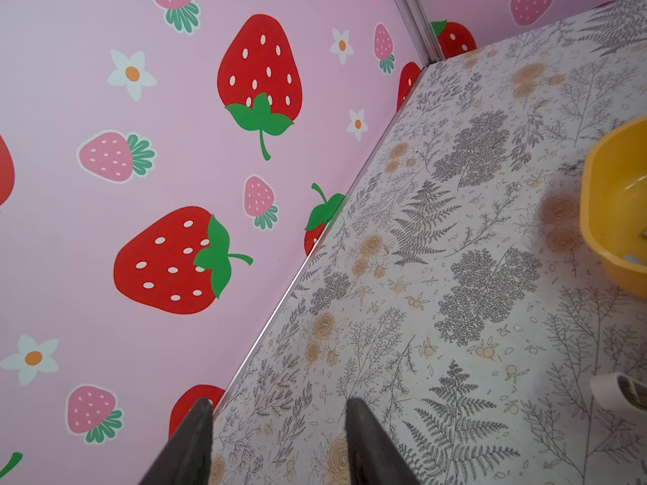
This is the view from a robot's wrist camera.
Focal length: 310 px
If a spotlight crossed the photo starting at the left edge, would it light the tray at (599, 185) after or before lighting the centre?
after
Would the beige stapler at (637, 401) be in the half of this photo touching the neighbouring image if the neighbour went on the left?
no
